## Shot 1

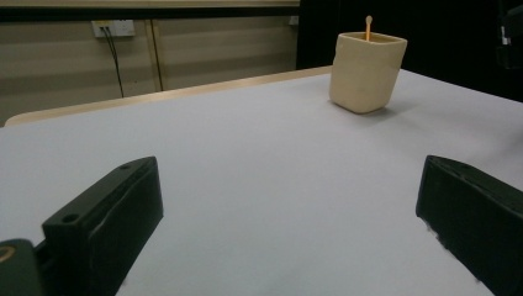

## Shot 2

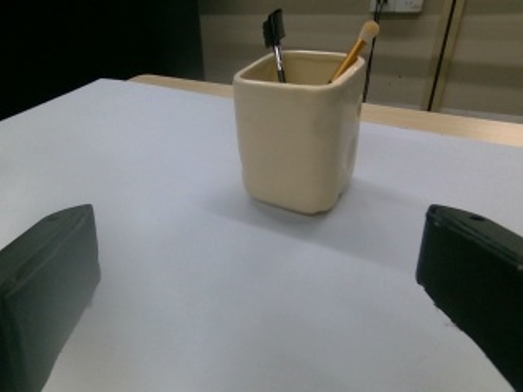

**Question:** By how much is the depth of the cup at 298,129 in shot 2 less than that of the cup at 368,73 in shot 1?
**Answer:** 14.2 cm.

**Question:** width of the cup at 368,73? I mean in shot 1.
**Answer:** Approx. 9.5 cm.

